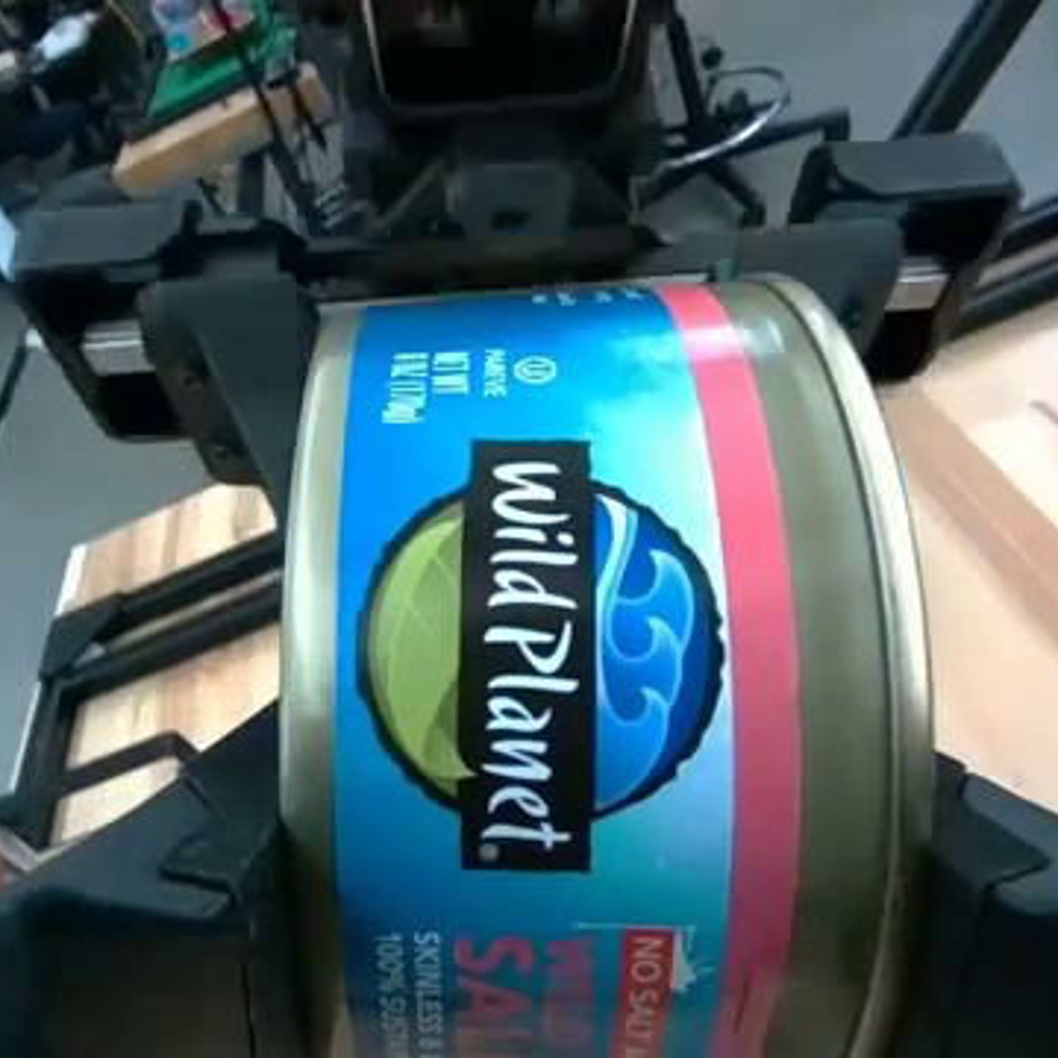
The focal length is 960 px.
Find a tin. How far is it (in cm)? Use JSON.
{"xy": [609, 736], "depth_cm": 7.4}
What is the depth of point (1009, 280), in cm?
56.2
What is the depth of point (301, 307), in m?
0.158
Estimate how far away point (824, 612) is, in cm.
7.4
